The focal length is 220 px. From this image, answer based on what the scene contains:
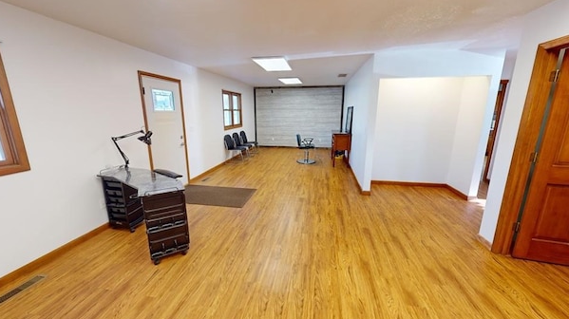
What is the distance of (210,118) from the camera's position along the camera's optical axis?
5.44 meters

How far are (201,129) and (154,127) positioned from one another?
4.91 ft

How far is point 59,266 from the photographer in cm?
212

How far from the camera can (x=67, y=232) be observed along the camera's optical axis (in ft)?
7.73

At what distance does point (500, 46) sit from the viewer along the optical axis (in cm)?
305

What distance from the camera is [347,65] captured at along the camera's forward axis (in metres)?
4.48

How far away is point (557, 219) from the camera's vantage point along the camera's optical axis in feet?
7.01

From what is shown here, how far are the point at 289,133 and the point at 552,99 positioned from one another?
7285 millimetres

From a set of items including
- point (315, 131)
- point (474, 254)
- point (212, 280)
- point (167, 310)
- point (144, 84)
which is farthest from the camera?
point (315, 131)

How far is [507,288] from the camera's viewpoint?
1902mm

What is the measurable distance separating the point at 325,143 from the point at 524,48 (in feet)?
22.0

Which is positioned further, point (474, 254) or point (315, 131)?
point (315, 131)

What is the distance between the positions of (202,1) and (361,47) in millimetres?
2292

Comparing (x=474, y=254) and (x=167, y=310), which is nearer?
(x=167, y=310)

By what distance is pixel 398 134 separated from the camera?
4350mm

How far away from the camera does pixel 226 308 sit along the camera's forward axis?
1696 millimetres

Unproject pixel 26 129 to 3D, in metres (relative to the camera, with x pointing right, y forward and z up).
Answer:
(-2.40, 1.99, 0.28)

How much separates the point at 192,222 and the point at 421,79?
4556mm

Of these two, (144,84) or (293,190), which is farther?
(293,190)

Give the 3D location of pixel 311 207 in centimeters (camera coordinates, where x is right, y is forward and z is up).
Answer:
(42, 351, -77)

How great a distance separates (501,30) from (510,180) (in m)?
1.71

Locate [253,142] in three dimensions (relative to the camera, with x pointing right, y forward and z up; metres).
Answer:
(-1.10, 7.56, 0.58)

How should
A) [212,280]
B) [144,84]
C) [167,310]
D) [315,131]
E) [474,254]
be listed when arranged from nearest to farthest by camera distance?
[167,310] < [212,280] < [474,254] < [144,84] < [315,131]
